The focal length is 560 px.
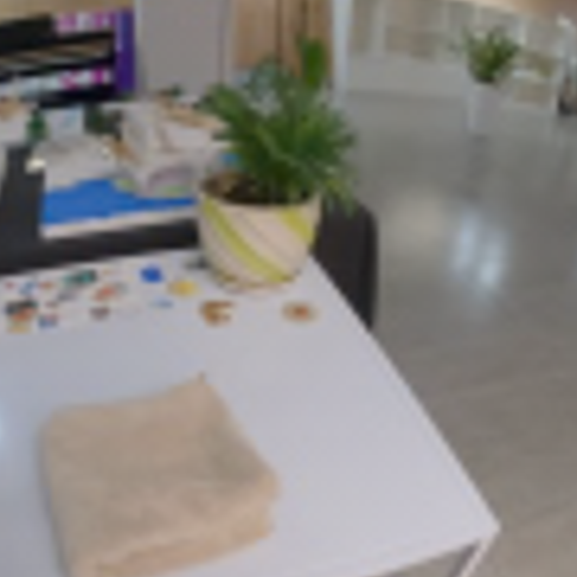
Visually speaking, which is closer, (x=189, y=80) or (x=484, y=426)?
(x=484, y=426)

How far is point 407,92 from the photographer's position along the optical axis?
612.2 cm

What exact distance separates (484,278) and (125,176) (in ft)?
6.550

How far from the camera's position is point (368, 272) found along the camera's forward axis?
1.176 metres

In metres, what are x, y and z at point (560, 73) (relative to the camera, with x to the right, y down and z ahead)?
(3.449, -2.870, 6.169)

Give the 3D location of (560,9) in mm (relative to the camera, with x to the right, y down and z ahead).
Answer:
(3649, -3917, 6185)

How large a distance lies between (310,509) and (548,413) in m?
1.652

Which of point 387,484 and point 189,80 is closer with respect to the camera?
point 387,484

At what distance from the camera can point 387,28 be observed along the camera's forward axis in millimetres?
5685

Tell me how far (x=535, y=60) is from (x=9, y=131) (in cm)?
637.5

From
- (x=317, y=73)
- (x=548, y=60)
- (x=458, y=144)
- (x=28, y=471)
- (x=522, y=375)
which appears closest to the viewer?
(x=28, y=471)

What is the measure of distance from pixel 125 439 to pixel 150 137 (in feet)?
3.393

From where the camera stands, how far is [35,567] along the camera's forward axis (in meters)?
0.415

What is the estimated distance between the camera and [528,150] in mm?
4907

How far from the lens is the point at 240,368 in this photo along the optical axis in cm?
67.9

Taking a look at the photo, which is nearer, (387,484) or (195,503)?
(195,503)

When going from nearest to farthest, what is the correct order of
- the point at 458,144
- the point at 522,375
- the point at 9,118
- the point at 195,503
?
the point at 195,503
the point at 9,118
the point at 522,375
the point at 458,144

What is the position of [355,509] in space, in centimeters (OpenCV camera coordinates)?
(6.8, 21.2, 51.3)

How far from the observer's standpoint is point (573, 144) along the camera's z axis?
5608 millimetres

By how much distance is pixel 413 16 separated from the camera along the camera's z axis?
18.585ft

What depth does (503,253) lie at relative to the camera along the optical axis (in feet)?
9.592

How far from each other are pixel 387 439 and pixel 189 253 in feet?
1.571

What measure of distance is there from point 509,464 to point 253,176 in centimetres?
136.4
